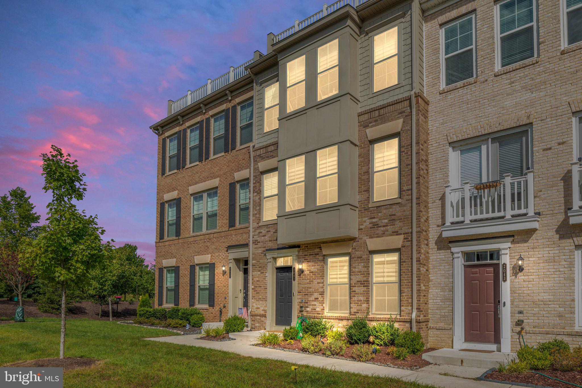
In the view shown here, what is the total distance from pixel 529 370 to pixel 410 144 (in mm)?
6927

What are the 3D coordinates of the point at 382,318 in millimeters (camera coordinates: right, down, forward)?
(2782, 3769, 14062)

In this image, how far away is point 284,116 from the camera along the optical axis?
692 inches

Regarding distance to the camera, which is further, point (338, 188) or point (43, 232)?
point (338, 188)

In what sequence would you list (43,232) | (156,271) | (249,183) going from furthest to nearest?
(156,271) > (249,183) > (43,232)

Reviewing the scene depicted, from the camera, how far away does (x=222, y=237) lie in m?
21.3

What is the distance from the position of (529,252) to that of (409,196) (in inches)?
142

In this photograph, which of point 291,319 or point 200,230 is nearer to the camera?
point 291,319

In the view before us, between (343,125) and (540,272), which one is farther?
(343,125)

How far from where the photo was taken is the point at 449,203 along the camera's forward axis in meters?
13.4

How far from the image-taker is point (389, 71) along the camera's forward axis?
50.0 ft

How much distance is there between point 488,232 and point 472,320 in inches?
98.7

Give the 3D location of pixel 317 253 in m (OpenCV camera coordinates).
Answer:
(0.93, 2.13, 16.50)

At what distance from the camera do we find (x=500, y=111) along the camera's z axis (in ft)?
42.9

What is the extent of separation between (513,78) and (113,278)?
24.2m

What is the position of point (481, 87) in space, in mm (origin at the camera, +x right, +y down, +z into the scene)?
(5570, -3103, 13562)

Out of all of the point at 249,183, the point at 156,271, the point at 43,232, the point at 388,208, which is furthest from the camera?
the point at 156,271

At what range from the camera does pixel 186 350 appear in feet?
44.2

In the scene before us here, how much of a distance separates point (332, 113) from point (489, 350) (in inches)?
342

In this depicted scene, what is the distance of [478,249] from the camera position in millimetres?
12766

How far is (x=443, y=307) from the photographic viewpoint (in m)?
13.5

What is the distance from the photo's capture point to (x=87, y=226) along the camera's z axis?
11.6 m

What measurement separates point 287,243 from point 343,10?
8305mm
